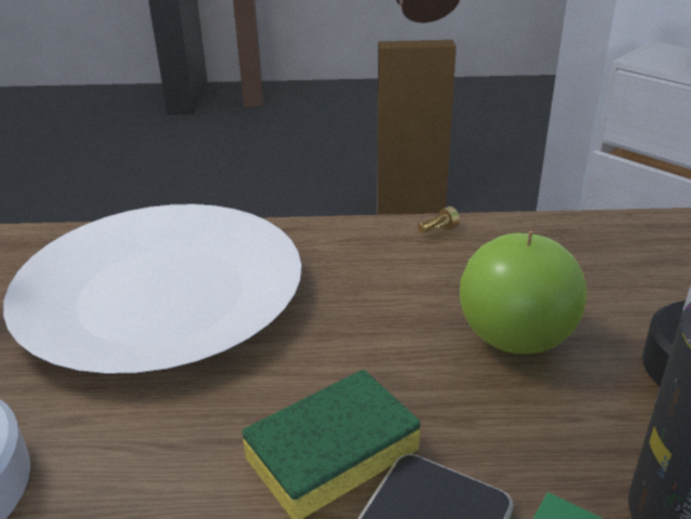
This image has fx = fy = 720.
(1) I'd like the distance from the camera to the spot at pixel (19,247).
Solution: 631 mm
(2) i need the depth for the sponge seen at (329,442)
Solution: 405 mm
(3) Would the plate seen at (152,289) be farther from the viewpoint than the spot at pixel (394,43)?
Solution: no
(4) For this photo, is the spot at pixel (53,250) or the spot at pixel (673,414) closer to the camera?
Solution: the spot at pixel (673,414)
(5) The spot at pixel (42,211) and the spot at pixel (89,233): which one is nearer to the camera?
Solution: the spot at pixel (89,233)
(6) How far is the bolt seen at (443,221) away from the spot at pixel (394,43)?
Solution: 1582 mm
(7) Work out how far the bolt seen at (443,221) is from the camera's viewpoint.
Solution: 631 mm
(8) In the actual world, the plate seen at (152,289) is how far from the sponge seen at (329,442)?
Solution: 230 mm
